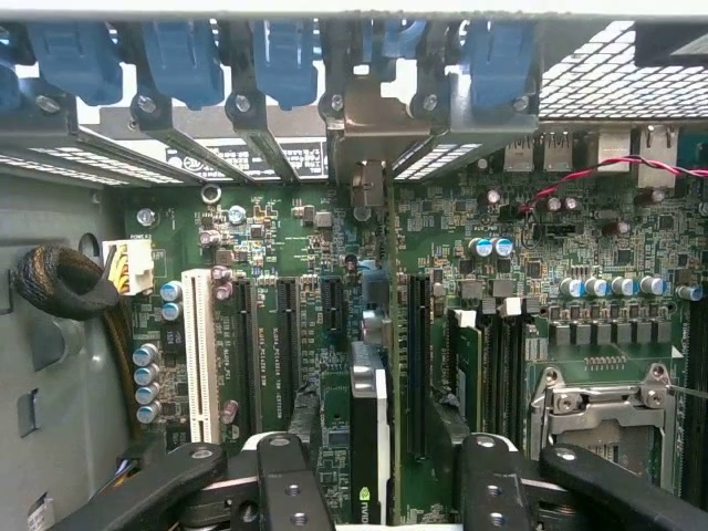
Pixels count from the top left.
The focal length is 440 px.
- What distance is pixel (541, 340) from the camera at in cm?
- 21.5 cm
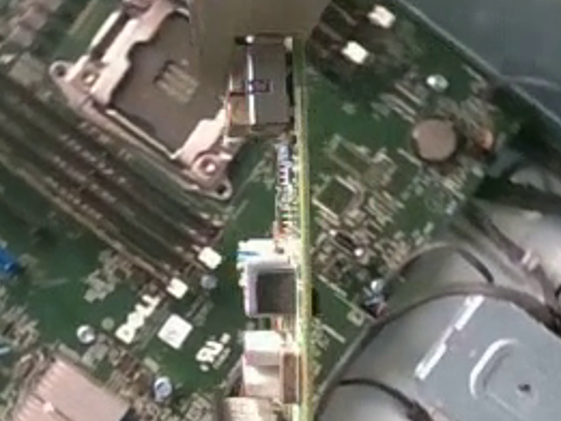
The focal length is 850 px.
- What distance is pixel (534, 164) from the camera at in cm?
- 43.1 cm
